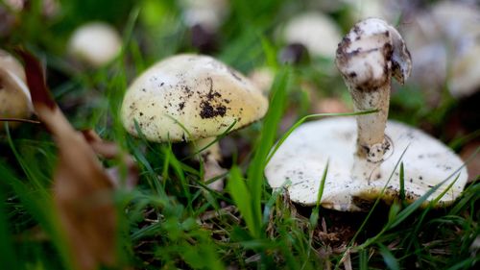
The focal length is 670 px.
The mushroom at (365, 137) is roughly 3.8in across.
As far as I can tell, the mushroom at (365, 137) is 13.4in from the camera.
The depth of the mushroom stem at (372, 85) is 12.3in.
The true length of the mushroom stem at (372, 85), not its pixel size, is 3.0in.
Measured point to point, the mushroom at (365, 137) and the mushroom stem at (372, 85) are 1.5in apart.
